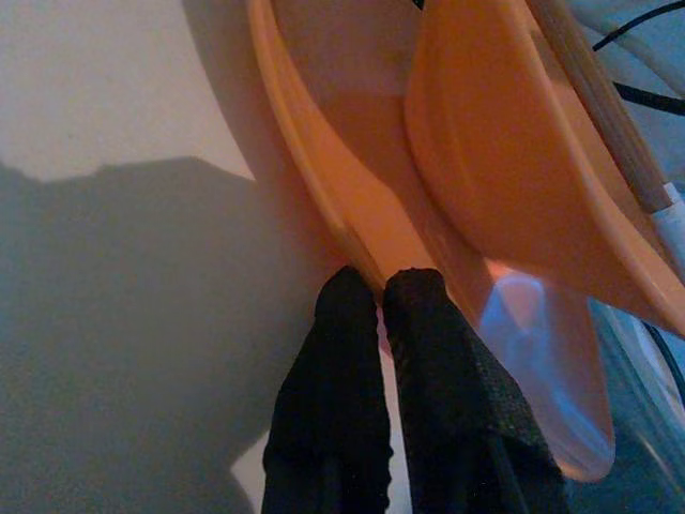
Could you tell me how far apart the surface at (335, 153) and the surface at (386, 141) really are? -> approx. 26 mm
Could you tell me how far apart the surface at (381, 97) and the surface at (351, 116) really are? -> approx. 17 mm
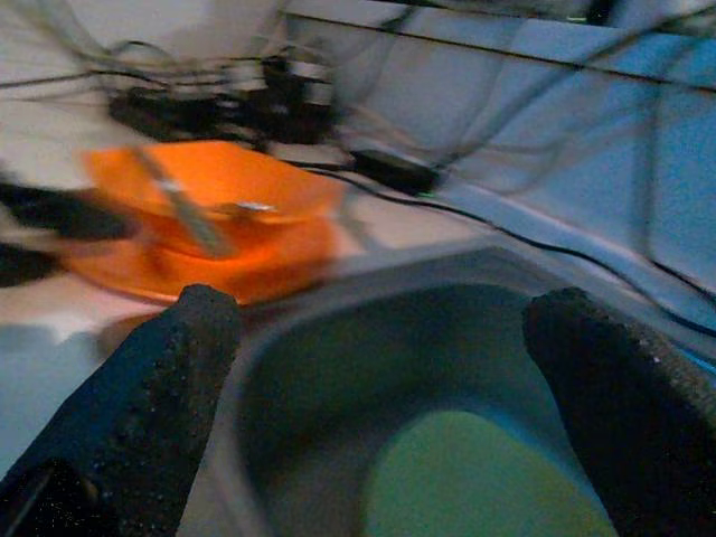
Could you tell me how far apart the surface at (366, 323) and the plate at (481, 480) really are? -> approx. 181 mm
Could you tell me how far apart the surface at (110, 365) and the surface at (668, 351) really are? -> approx. 85 mm
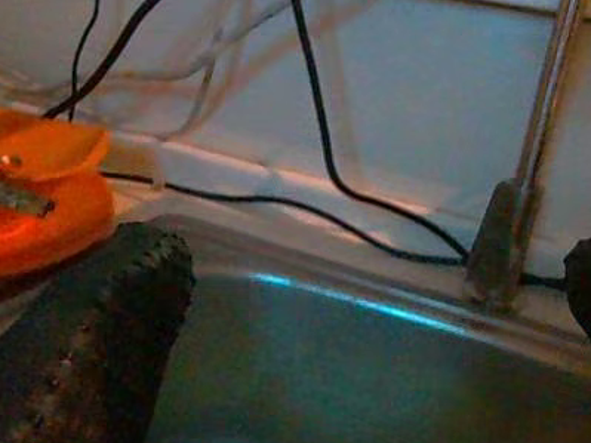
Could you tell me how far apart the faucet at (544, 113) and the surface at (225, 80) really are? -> approx. 254 mm
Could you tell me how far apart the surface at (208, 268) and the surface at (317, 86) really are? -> approx. 142 mm
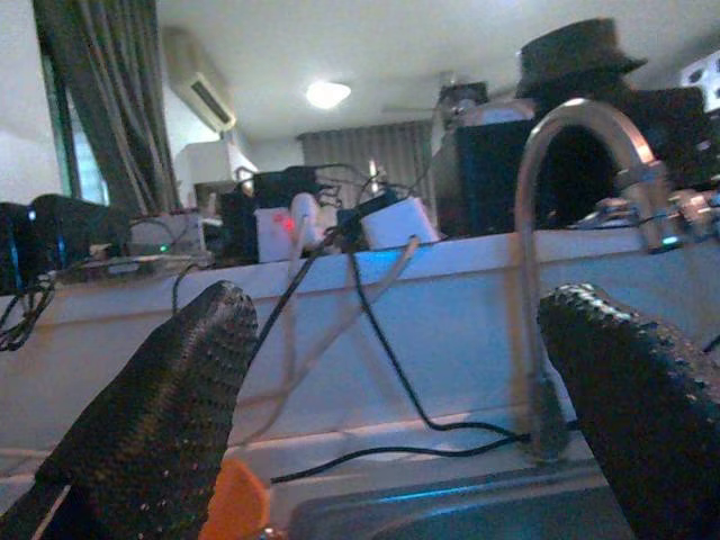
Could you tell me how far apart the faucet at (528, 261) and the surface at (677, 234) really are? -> approx. 187 mm
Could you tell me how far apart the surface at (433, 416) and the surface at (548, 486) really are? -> approx. 132 mm
